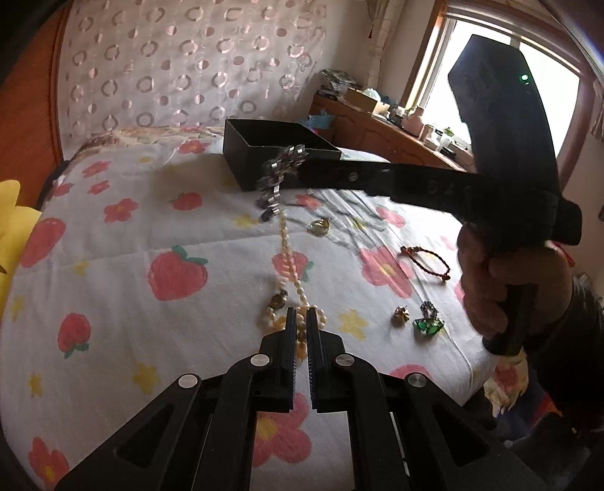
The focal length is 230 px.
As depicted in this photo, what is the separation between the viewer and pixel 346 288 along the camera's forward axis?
0.637ft

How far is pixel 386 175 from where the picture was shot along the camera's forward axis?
3.79 inches

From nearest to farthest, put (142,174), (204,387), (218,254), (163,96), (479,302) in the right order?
(204,387) → (479,302) → (218,254) → (142,174) → (163,96)

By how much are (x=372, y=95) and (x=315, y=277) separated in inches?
75.84

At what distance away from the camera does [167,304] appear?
0.14 m

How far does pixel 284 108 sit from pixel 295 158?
2.22 m

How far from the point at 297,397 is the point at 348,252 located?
0.484 feet

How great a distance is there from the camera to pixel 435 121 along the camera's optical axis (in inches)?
59.90

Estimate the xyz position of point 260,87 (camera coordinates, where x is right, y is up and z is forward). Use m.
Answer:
(-0.370, 1.512, 1.651)

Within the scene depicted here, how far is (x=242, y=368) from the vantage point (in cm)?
7.1

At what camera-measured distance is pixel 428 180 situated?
0.263ft

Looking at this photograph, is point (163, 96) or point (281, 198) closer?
point (281, 198)

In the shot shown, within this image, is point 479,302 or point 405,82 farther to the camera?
point 405,82

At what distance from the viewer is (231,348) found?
0.13 metres

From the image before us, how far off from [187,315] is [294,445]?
4.22 inches

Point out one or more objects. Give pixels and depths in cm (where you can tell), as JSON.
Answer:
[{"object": "strawberry-print quilt", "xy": [113, 264], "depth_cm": 14.5}, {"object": "gold ring", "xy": [320, 226]}, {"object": "black box", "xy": [272, 156]}, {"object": "pearl necklace", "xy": [303, 300]}, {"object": "wooden dresser", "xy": [377, 128], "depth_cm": 147.2}, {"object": "red cord bracelet", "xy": [426, 260]}]

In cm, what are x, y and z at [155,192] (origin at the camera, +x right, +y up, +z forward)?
(-16.7, 7.4, 22.1)

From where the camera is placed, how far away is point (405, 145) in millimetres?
1328
